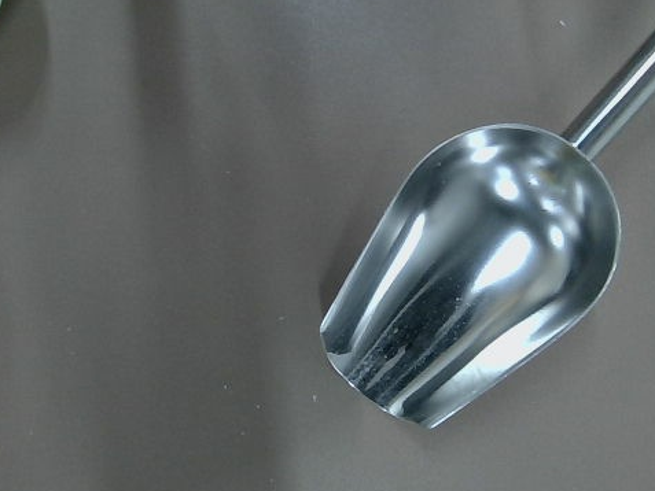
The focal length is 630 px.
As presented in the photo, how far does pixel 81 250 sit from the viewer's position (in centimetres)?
32.1

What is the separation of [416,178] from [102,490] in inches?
8.49

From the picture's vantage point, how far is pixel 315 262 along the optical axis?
318 mm

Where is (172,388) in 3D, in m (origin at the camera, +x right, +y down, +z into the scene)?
(-0.077, 0.071, 0.316)

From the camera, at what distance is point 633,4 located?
1.053 ft

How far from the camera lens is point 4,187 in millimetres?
324

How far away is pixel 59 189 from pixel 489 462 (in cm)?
25.4

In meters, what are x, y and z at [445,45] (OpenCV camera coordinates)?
(0.060, -0.101, 0.322)

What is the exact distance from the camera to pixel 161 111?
324 millimetres

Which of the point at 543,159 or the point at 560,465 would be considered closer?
the point at 543,159

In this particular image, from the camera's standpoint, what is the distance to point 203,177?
0.322 metres

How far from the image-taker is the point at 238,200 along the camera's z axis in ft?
1.051

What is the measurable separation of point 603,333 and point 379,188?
13.3 centimetres

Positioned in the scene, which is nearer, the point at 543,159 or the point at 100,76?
the point at 543,159

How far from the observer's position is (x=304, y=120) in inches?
12.68

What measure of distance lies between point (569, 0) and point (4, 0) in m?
0.288

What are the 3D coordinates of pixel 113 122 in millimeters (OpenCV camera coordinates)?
(-108, -62, 325)

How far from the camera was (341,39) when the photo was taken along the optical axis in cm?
32.4

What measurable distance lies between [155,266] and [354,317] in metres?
0.103

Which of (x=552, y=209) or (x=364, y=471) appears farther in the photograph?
(x=364, y=471)

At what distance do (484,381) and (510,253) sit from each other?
0.061 meters
